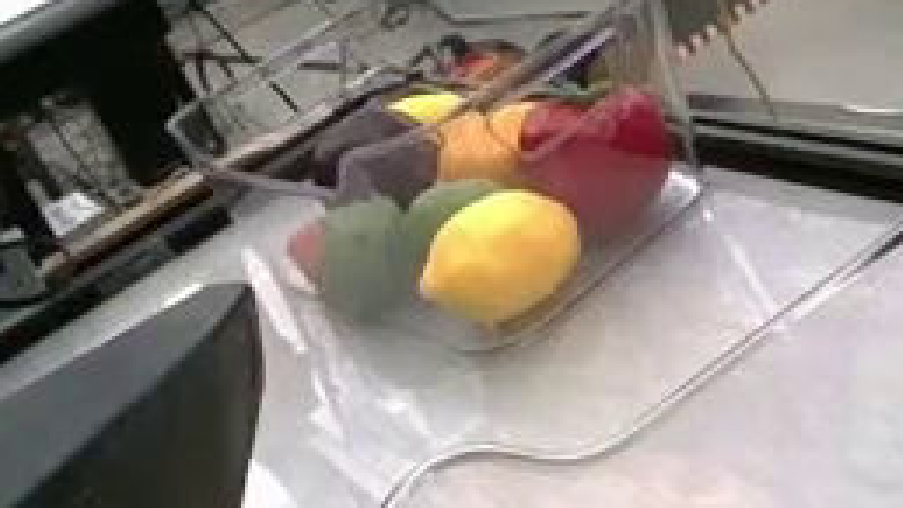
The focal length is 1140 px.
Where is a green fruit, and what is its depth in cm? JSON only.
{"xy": [365, 282], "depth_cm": 54.0}
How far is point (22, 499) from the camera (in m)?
0.066
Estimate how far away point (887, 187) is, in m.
0.461
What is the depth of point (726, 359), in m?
0.405
